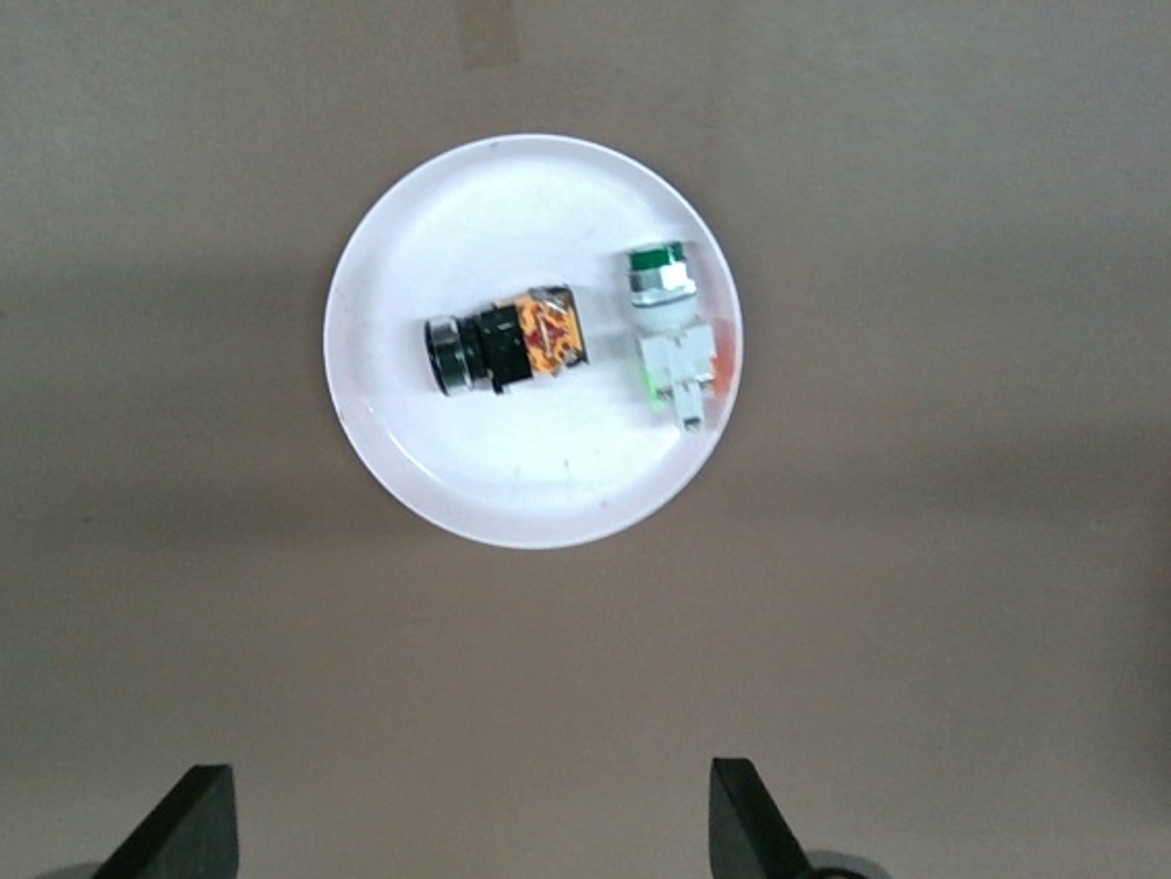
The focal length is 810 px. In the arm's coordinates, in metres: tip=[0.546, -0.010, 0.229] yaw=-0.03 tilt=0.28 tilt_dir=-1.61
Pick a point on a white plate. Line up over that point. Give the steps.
White plate: pixel (560, 461)
Going straight down, the gripper lands at: (507, 425)
Offset right in the picture ≈ 0.026 m
Offset up in the picture ≈ -0.018 m
Picture right, in the arm's axes = (cos(yaw), sin(yaw)) = (cos(-0.03), sin(-0.03)) = (1.000, -0.030)
Picture up, in the arm's axes = (-sin(yaw), cos(yaw)) = (0.030, 1.000)
Move = offset right × picture right + offset up × picture up = 0.026 × (1.000, -0.030) + (-0.018) × (0.030, 1.000) = (0.025, -0.019) m
Goal = tip + move = (0.546, -0.010) + (0.025, -0.019) = (0.571, -0.029) m
Length of the move = √(0.025² + (-0.019)²) = 0.031 m
Already lined up (within 0.02 m)? 0.031 ≥ 0.02, so no
